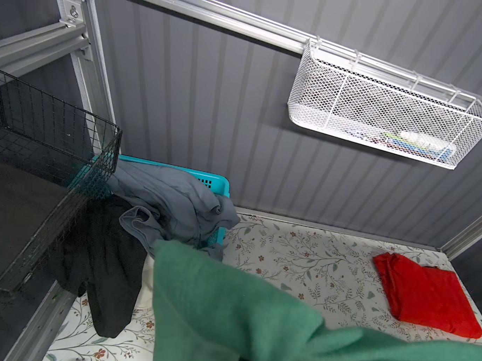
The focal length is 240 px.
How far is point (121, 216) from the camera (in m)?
0.443
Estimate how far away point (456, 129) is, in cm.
46.9
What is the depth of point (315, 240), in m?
0.759
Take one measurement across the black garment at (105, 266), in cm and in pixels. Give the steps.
Real size ~ 16.7 cm
Endpoints: (72, 292), (139, 241)
Size in pixels = sqrt((139 - 72)**2 + (292 - 241)**2) = 84 px
